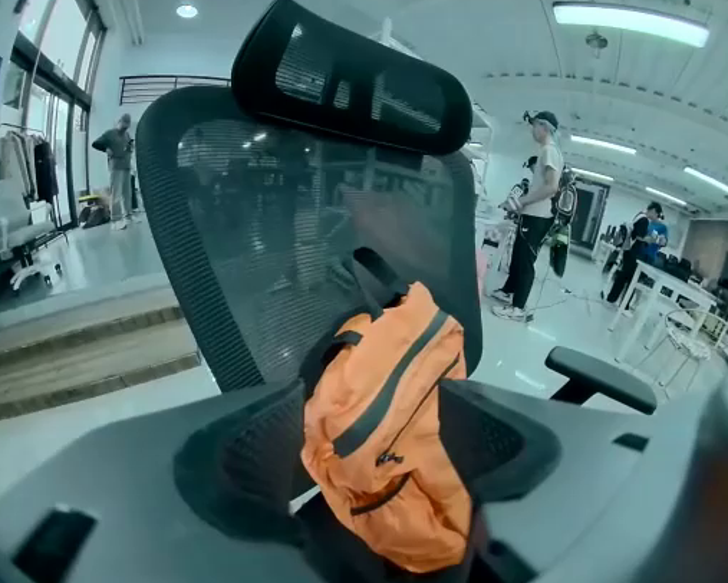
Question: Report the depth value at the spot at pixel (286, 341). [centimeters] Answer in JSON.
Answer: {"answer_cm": 22.7}

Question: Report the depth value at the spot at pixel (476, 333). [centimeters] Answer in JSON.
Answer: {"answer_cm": 39.9}

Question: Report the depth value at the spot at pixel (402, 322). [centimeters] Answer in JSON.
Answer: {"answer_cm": 18.9}

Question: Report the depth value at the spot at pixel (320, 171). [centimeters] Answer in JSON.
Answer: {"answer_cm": 23.6}

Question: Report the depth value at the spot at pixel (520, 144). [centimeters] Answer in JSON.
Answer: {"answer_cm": 341.7}

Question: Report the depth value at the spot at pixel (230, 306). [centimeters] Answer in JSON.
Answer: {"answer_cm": 18.9}

